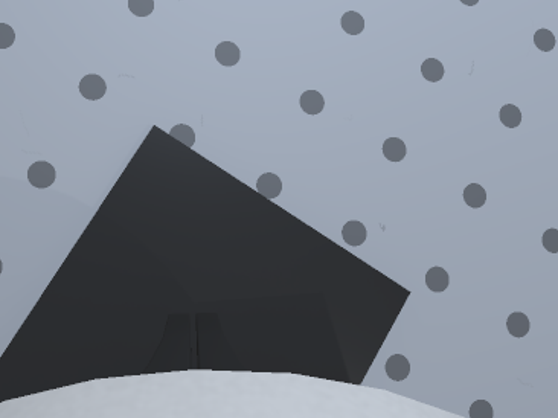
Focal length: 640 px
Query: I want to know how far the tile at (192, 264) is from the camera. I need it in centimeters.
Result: Approx. 13.5 centimeters.
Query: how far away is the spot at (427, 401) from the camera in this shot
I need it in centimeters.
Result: Approx. 14.8 centimeters.
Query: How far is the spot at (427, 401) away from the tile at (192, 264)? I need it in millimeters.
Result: Approx. 62 millimeters.
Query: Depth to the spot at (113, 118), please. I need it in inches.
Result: Approx. 5.4 inches.
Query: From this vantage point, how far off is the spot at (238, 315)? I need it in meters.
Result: Approx. 0.136 meters.
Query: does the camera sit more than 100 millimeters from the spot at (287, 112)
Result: Yes.
